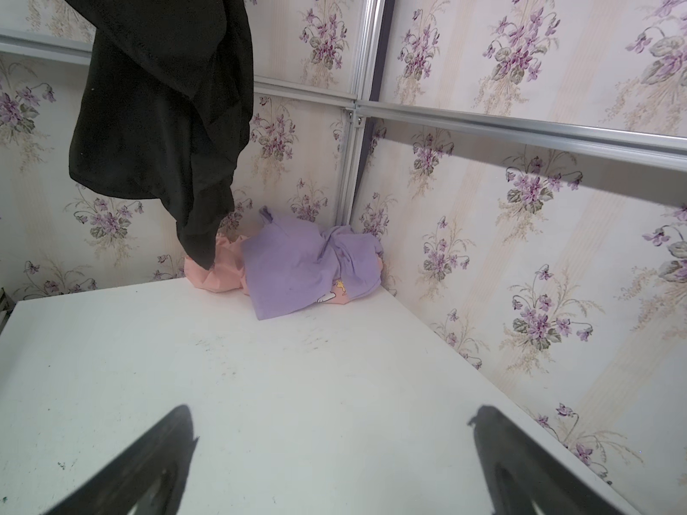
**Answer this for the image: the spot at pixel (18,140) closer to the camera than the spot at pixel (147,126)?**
no

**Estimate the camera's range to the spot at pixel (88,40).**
around 455 millimetres

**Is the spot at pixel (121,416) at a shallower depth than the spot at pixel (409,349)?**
yes

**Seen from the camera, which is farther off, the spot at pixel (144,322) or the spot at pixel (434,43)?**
the spot at pixel (434,43)

